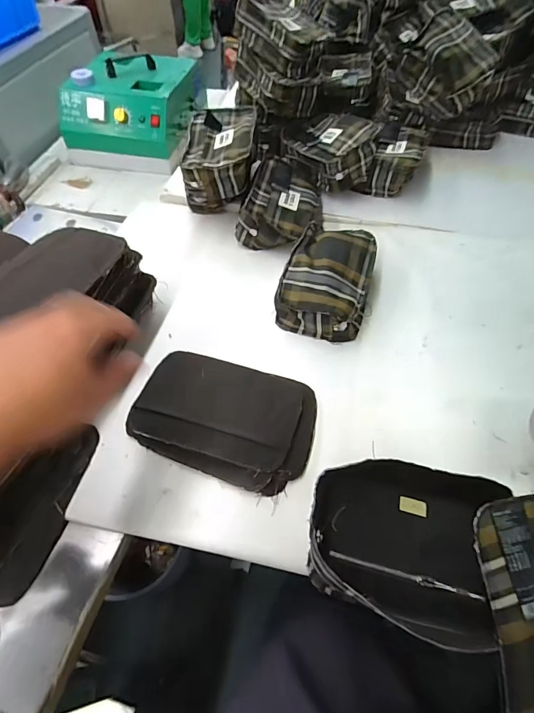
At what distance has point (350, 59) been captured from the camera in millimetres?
936

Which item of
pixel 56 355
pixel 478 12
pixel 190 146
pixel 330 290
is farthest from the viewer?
pixel 478 12

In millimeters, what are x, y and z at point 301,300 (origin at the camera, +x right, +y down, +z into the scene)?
(48, -79, 541)

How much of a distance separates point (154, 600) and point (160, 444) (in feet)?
2.477

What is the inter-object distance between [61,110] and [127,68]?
0.228 m

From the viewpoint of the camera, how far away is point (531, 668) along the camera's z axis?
1.022ft

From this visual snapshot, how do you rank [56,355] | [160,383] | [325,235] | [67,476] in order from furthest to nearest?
[325,235] > [160,383] > [67,476] > [56,355]

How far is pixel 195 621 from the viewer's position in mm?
947

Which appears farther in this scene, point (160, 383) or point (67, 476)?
point (160, 383)

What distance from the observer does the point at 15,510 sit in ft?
1.365

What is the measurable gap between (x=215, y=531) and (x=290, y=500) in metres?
0.088

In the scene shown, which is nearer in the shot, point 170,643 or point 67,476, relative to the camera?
point 67,476

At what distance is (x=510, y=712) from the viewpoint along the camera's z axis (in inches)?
12.19

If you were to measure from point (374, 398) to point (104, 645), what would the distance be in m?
0.922

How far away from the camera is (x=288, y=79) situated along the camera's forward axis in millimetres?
757

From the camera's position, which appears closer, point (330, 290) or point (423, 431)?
point (423, 431)

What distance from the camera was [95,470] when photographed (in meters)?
0.451

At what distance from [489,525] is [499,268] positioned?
468 mm

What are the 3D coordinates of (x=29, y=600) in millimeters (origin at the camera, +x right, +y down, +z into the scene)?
(-240, 246, 389)

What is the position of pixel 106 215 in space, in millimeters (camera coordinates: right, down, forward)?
(-408, -356, 977)

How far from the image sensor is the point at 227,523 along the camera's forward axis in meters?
0.422

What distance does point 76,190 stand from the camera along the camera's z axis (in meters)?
1.039

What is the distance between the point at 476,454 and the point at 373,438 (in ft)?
0.423
